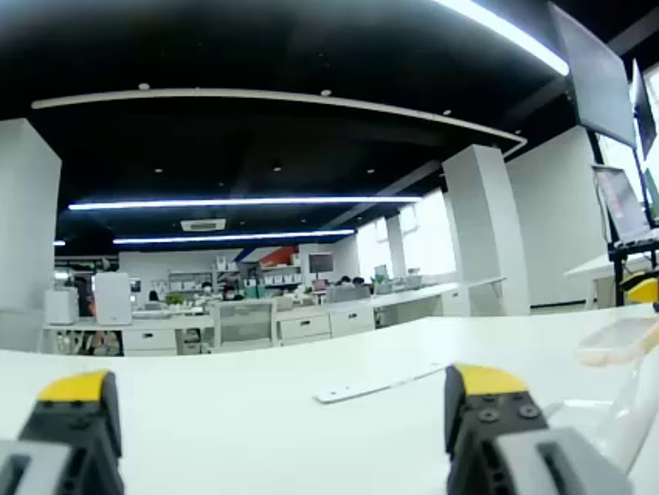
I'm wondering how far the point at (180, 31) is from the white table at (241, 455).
239.2 centimetres

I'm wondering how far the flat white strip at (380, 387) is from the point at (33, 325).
164.2 centimetres

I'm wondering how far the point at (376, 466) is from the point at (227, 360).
72.1 centimetres

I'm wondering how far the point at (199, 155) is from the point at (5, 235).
235.0 centimetres

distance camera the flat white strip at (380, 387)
53.6 centimetres

